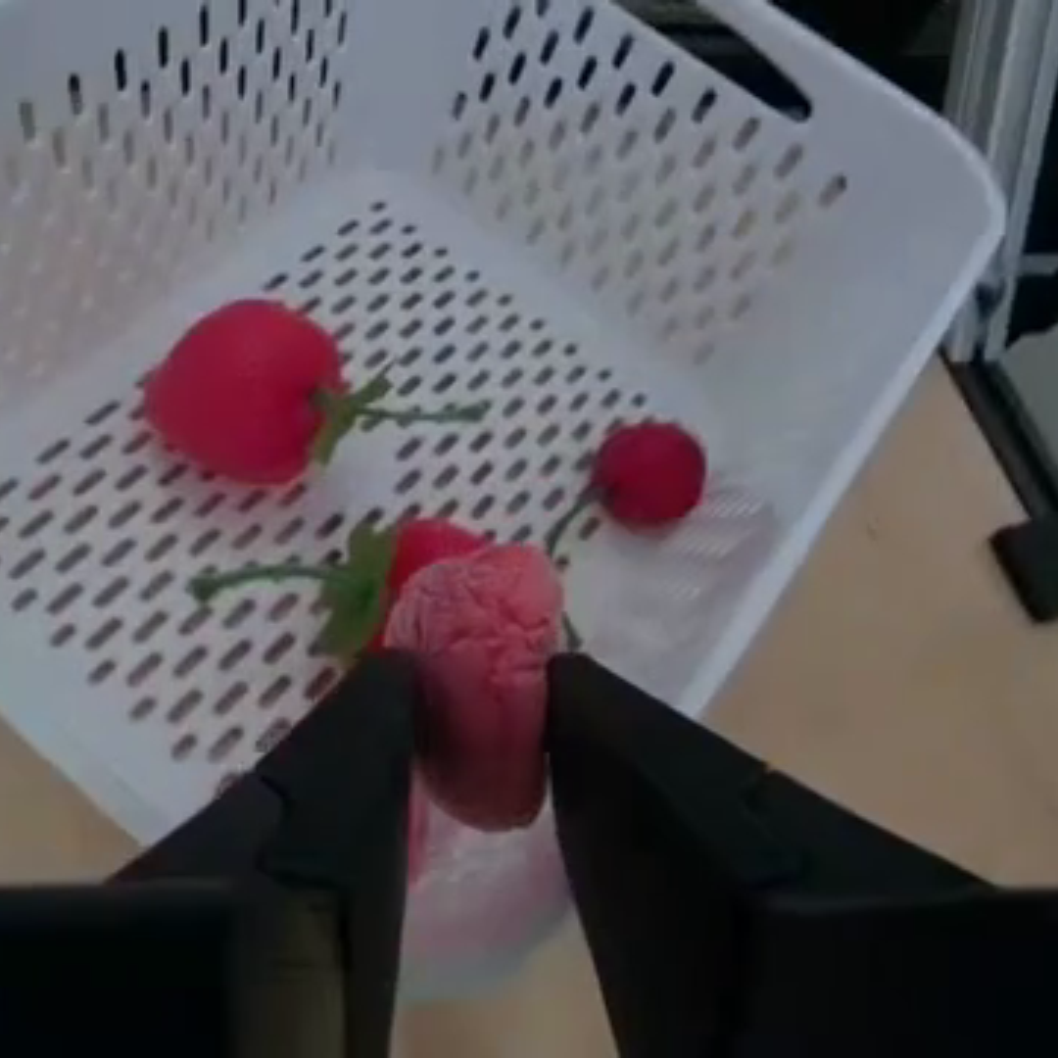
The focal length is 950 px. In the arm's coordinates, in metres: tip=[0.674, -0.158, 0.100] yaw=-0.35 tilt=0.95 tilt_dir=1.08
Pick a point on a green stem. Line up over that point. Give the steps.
Green stem: pixel (339, 421)
Going straight down, the gripper lands at: (479, 703)
Gap right in the image ≈ -0.010 m
Gap up in the image ≈ 0.095 m
Image right, in the arm's axes = (cos(yaw), sin(yaw)) = (cos(-0.35), sin(-0.35)) = (0.939, -0.343)
Image up, in the arm's axes = (-sin(yaw), cos(yaw)) = (0.343, 0.939)
Move = gap right × image right + gap up × image up = -0.010 × (0.939, -0.343) + 0.095 × (0.343, 0.939) = (0.023, 0.093) m
Target = tip + move = (0.674, -0.158) + (0.023, 0.093) = (0.697, -0.065) m
Length of the move = √(0.023² + 0.093²) = 0.096 m
Lined up before the move (within 0.02 m)? 0.096 ≥ 0.02, so no
